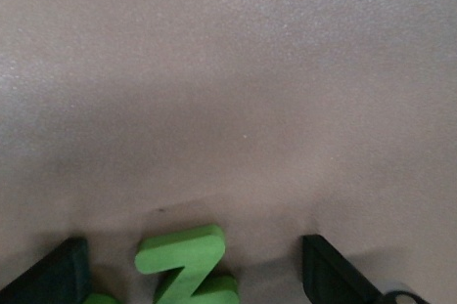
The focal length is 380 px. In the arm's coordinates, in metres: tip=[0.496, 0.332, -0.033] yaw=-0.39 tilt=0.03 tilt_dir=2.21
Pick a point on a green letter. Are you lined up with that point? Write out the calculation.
Green letter: pixel (187, 295)
Where the gripper would land: (198, 234)
Error right in the picture ≈ -0.002 m
Error up in the picture ≈ -0.006 m
Picture right, in the arm's axes = (cos(yaw), sin(yaw)) = (cos(-0.39), sin(-0.39)) = (0.925, -0.380)
Picture up, in the arm's axes = (-sin(yaw), cos(yaw)) = (0.380, 0.925)
Move = error right × picture right + error up × picture up = -0.002 × (0.925, -0.380) + (-0.006) × (0.380, 0.925) = (-0.004, -0.005) m
New position = tip + move = (0.496, 0.332) + (-0.004, -0.005) = (0.492, 0.327) m
Distance to move = √((-0.004)² + (-0.005)²) = 0.006 m
Lined up (within 0.02 m)? 0.006 < 0.02, so yes
